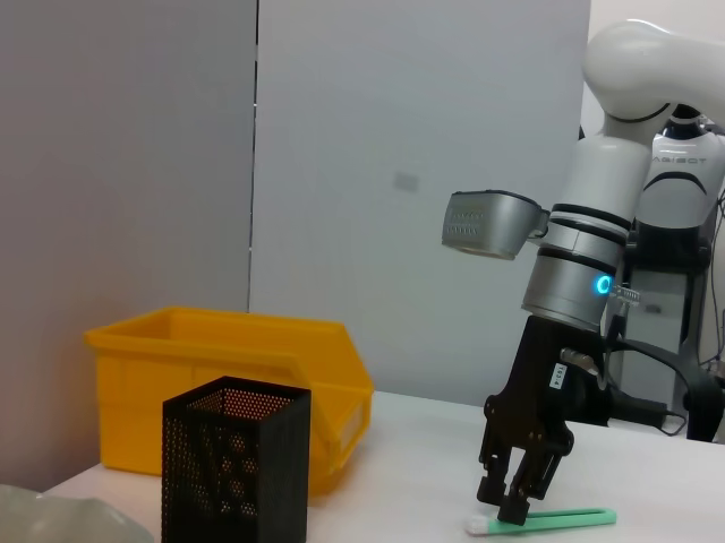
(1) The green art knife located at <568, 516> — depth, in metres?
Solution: The z-distance from the camera to the green art knife located at <568, 516> is 0.526 metres.
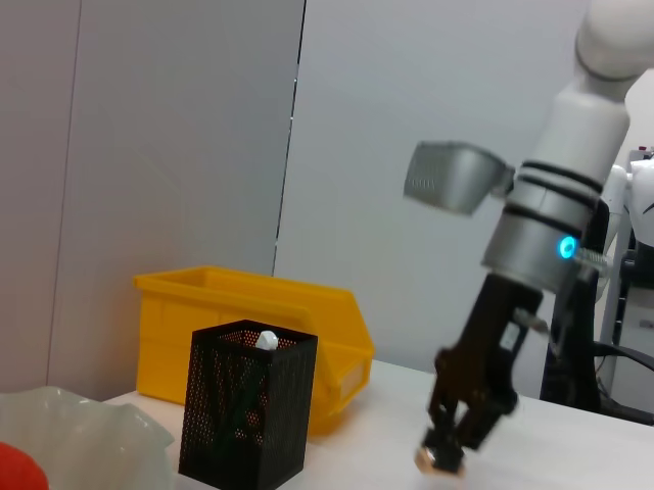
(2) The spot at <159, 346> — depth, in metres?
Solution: The z-distance from the camera to the spot at <159, 346> is 0.603 metres.
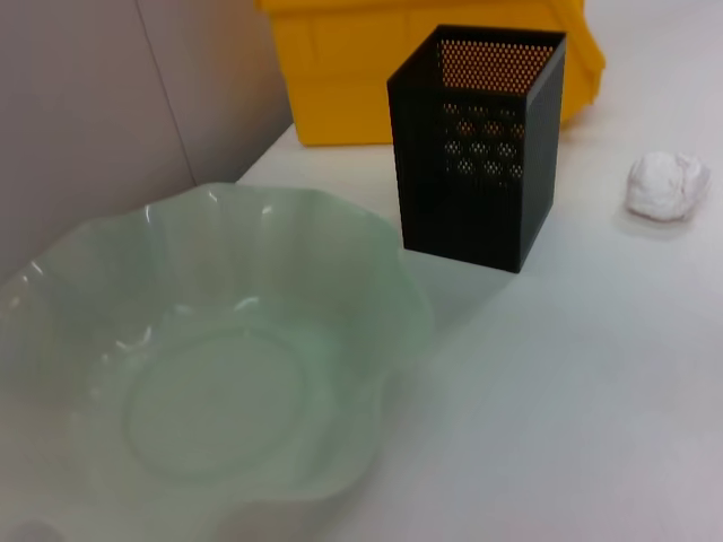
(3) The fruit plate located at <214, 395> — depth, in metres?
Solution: The z-distance from the camera to the fruit plate located at <214, 395> is 0.342 metres.
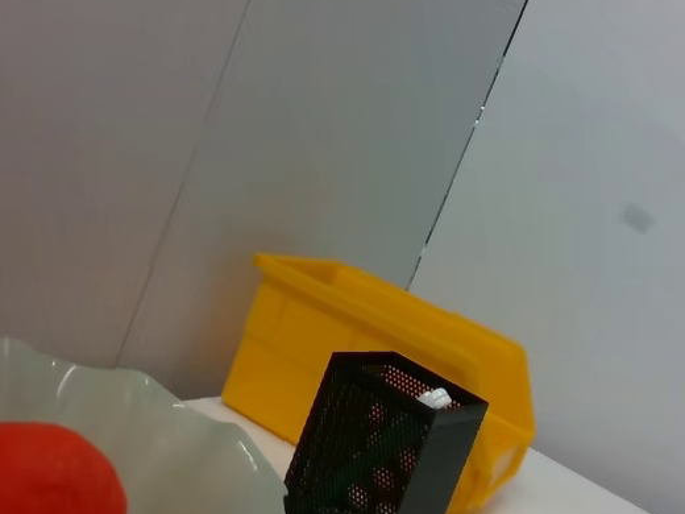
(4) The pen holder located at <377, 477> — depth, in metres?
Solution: The z-distance from the camera to the pen holder located at <377, 477> is 0.423 metres.
